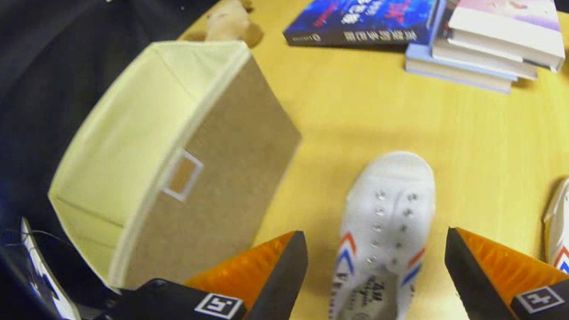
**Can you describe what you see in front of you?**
A pale shoe-like item with red and blue stripes lies on a wooden table between your gripper fingers, with an open bin to the left and several books at the back.

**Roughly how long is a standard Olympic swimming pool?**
50 metres

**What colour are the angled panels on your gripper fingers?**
Bright orange

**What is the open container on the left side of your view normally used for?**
It is used for storing and organising loose items.

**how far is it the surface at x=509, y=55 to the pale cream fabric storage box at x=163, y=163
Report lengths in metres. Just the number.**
0.40

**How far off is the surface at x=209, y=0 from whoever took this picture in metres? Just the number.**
0.87

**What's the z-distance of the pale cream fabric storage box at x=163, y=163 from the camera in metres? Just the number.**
0.21

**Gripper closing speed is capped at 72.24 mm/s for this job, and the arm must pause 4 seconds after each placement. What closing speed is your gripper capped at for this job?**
72.24 mm/s

